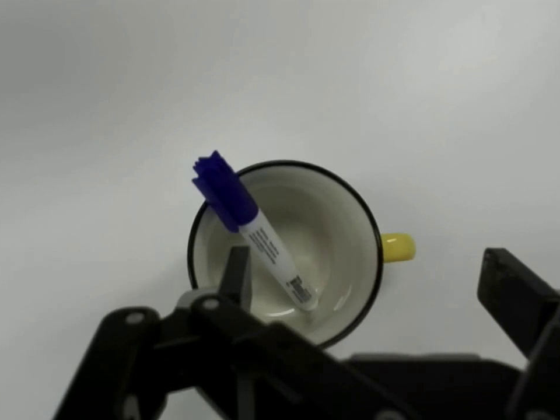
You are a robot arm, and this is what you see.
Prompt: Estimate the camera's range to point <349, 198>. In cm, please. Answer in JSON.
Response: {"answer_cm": 21.6}

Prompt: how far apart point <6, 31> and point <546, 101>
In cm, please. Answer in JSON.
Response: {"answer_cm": 40.2}

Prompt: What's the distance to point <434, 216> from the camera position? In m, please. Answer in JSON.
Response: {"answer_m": 0.313}

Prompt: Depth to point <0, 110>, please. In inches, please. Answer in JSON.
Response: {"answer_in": 11.2}

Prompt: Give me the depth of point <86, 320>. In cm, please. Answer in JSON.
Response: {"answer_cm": 27.3}

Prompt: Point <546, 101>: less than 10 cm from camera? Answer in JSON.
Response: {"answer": false}

